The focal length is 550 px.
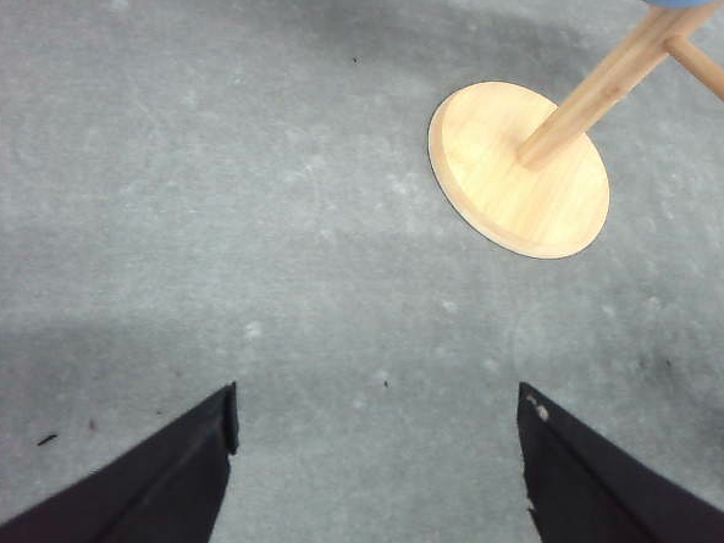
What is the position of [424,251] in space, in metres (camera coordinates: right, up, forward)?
(0.041, 0.013, 0.363)

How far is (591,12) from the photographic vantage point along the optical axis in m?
0.556

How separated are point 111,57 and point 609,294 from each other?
36.9 cm

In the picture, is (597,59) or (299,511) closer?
(299,511)

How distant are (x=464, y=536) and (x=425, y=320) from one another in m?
0.121

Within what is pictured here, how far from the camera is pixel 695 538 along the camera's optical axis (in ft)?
0.234

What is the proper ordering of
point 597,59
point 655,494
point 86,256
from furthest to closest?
point 597,59, point 86,256, point 655,494

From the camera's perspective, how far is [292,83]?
38.5 cm

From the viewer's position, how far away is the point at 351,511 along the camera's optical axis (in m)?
0.280

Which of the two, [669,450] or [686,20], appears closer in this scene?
[686,20]

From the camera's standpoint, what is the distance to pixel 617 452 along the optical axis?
96 millimetres

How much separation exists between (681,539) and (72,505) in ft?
0.273

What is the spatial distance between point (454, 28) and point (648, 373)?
316 millimetres

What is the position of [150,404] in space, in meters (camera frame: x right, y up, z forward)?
(-0.101, -0.064, 0.271)

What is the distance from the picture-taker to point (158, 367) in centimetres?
27.9

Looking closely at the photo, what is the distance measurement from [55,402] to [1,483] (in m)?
0.038

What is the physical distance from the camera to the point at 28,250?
283mm

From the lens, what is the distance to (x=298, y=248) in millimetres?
333

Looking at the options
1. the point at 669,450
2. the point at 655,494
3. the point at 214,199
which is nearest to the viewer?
the point at 655,494

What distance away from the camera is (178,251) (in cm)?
30.8

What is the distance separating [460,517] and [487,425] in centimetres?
5.4

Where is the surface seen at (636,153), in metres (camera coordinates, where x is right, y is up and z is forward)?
(0.241, 0.104, 0.483)

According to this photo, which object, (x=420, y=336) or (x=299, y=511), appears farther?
(x=420, y=336)
